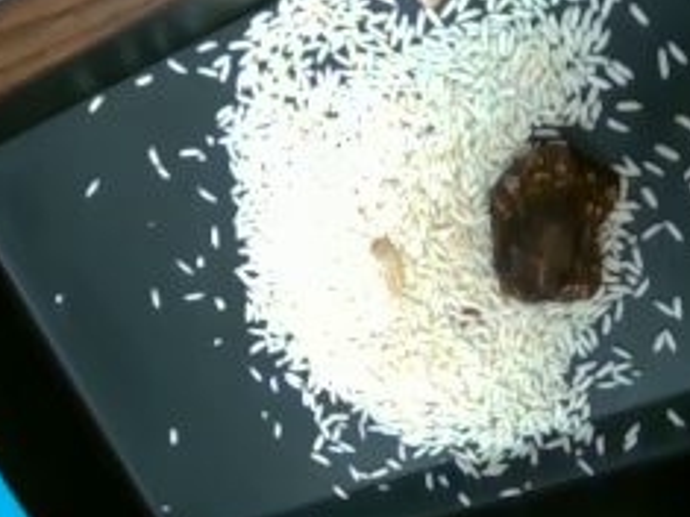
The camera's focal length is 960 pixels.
I'd like the distance from the camera to the spot at 165,368. I need it in inches. Reply in plain English. 12.2 inches, roughly.
Please tell me the depth of the spot at 133,104 as seen from the camera. I need it in inches. Reply in plain English. 11.0 inches.
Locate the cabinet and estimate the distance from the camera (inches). I can't see the cabinet here.
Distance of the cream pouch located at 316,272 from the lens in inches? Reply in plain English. I don't see any cream pouch in this image.
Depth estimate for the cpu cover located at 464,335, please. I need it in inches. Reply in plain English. I can't tell, because I don't see any cpu cover.
How far from the rice located at 386,239 is the spot at 447,124 in inches? Reply in plain English. That's roughly 1.5 inches.
